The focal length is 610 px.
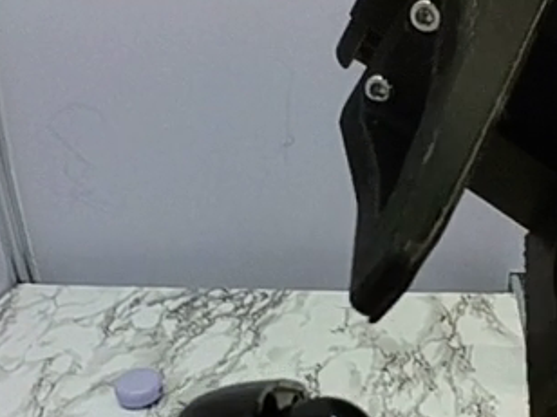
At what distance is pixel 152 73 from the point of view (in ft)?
2.522

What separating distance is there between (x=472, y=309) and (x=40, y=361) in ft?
1.648

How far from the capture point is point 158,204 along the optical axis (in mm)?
832

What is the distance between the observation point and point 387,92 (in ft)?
0.423

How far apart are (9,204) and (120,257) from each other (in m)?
0.198

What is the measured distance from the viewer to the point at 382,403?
52.5cm

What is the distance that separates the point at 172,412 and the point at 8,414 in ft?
0.605

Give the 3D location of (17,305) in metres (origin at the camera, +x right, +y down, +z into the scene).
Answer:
(-0.369, 0.126, 0.800)

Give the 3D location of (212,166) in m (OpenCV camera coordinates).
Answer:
(-0.086, -0.054, 0.792)

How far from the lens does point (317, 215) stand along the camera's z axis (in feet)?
2.555

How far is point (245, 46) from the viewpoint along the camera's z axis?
72.6cm

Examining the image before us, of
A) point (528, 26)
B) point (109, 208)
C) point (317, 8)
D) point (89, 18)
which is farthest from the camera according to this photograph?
point (109, 208)

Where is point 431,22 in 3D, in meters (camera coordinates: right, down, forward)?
(0.030, -0.038, 0.117)

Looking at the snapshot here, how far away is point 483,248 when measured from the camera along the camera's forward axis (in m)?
0.726

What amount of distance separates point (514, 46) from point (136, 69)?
73.4 cm

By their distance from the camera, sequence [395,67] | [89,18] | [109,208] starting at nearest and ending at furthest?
1. [395,67]
2. [89,18]
3. [109,208]

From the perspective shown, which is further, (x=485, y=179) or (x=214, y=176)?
(x=214, y=176)

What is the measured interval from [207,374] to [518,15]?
1.842ft

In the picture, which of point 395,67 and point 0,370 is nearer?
point 395,67

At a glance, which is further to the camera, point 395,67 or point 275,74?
point 275,74

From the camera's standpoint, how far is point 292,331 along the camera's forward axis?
26.22 inches

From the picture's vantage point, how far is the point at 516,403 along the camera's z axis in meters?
0.495

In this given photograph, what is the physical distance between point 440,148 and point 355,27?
80 millimetres
